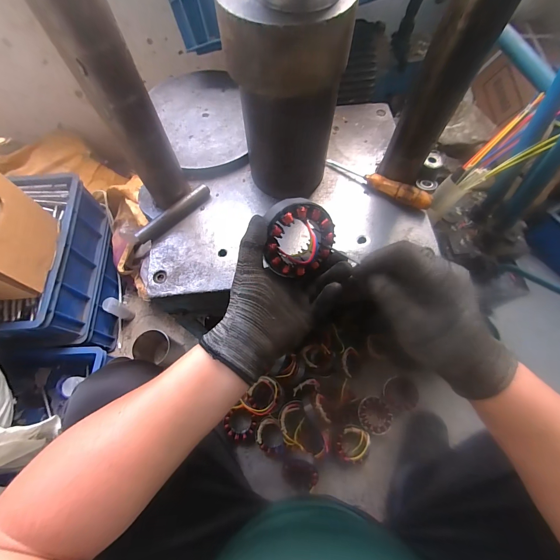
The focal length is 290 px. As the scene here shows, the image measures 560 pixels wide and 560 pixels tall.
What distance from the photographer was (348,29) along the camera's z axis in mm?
288

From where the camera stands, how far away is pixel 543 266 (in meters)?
0.889

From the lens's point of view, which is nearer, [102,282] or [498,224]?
[498,224]

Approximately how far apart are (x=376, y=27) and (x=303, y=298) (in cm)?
65.2

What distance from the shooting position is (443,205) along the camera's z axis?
0.528 metres

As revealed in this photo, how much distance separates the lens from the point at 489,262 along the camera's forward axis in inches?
21.60

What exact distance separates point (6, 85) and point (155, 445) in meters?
1.129

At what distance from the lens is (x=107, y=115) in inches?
12.85

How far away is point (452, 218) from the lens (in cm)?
56.8

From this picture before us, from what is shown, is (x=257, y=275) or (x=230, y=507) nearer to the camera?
(x=257, y=275)

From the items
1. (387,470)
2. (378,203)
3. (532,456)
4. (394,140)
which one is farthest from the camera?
(387,470)

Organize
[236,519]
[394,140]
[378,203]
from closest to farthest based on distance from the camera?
1. [236,519]
2. [394,140]
3. [378,203]

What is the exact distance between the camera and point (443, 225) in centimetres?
56.6

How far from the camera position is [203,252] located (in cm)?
45.3

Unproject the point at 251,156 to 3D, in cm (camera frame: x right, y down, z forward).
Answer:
(-4.6, -19.9, 46.1)

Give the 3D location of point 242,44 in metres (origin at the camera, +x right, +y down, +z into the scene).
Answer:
(-0.037, -0.233, 0.282)

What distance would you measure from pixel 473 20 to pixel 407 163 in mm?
181

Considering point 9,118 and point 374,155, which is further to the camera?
point 9,118

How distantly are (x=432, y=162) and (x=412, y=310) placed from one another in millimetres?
367

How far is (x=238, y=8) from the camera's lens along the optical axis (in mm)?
266

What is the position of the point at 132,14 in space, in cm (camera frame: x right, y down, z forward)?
(-36.4, -65.2, 70.2)

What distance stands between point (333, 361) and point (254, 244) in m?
0.537

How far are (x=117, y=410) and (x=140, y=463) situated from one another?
5.2cm
